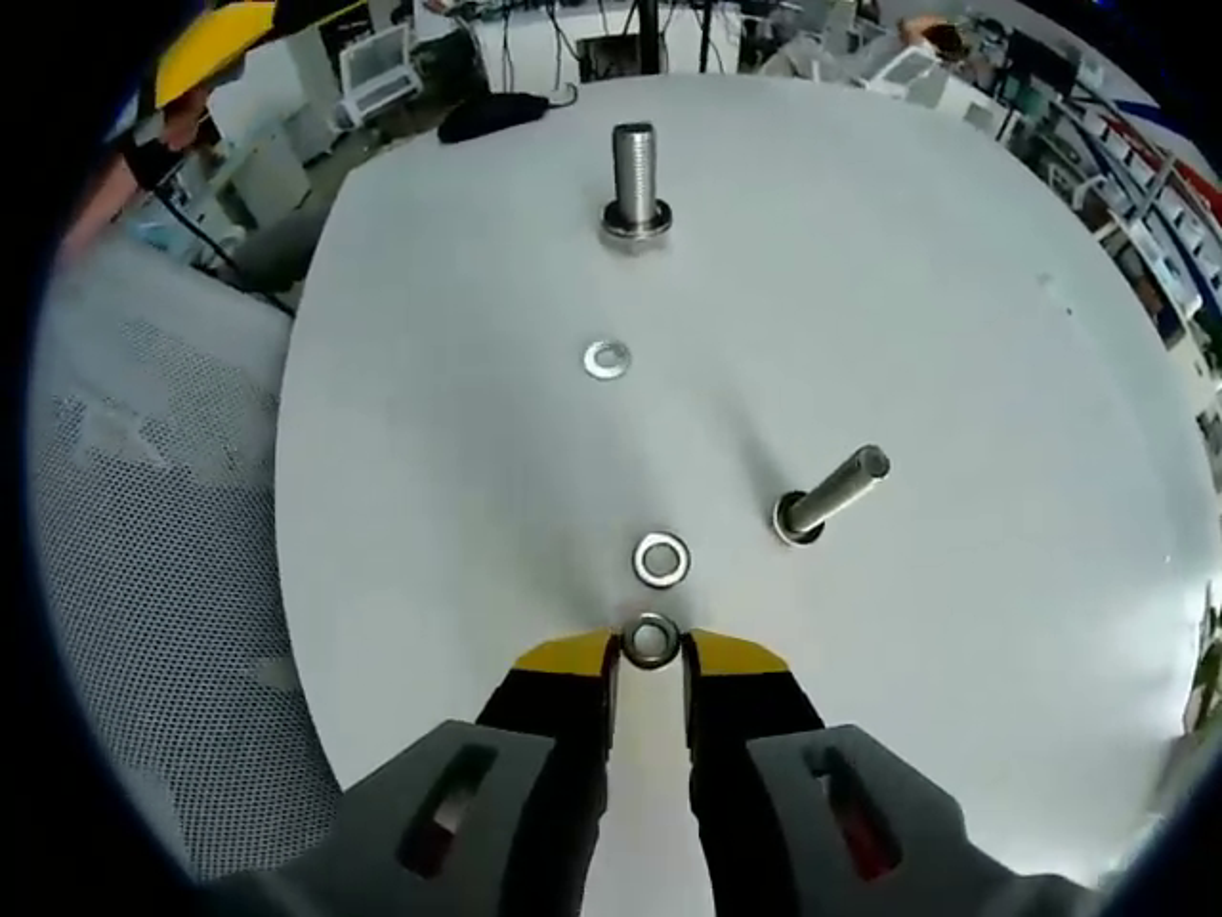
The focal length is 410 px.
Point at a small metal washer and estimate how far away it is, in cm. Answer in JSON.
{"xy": [659, 539], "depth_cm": 13.6}
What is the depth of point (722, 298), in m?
0.177
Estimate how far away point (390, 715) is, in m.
0.111
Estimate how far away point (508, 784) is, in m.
0.043
